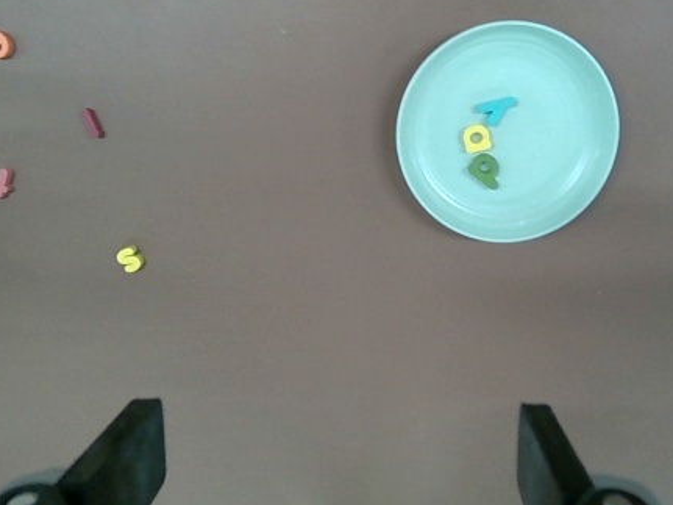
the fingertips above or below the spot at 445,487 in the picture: above
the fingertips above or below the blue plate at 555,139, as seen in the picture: below
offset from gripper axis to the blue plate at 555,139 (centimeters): right by 17 and up by 7
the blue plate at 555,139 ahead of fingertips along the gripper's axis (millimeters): 406
